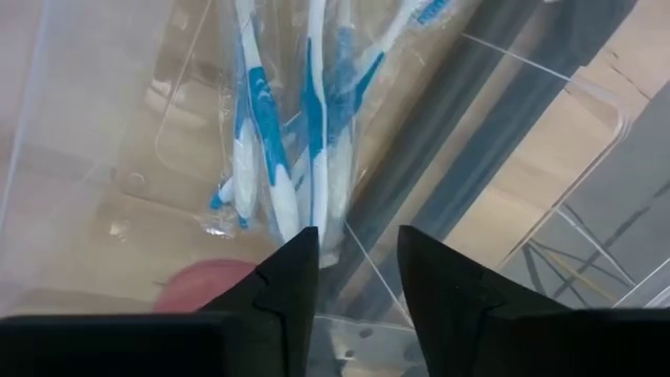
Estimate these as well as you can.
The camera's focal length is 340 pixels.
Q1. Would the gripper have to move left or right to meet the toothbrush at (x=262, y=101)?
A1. left

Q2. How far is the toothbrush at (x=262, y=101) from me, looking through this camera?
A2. 6.2 in

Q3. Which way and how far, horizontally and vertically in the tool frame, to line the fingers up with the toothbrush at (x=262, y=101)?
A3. 1.7 in to the left, 1.4 in up

